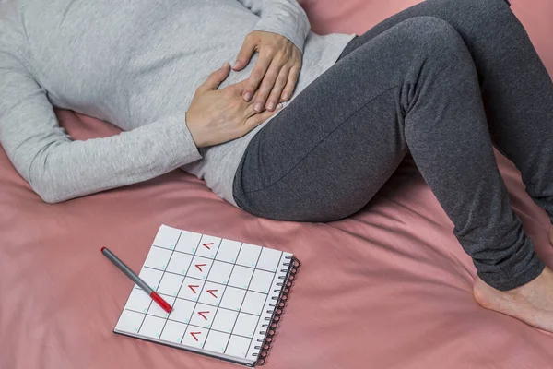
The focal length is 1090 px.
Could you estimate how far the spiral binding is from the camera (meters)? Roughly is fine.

1.6

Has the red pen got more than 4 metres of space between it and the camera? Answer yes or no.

no

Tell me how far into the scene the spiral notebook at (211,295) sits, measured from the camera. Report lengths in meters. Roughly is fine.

1.7

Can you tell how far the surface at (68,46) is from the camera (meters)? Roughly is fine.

1.8

